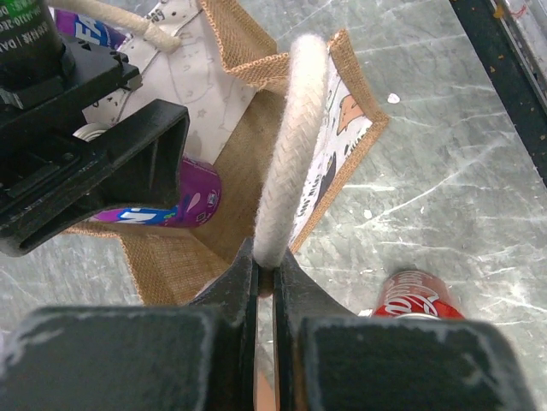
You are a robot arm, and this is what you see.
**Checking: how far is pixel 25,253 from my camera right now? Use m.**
roughly 0.119 meters

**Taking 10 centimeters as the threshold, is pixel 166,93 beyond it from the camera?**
yes

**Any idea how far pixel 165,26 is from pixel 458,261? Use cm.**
roughly 29.3 centimeters

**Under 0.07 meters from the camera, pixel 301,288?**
no

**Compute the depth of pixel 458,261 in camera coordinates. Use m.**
roughly 0.280 meters

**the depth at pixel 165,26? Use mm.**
roughly 234 millimeters

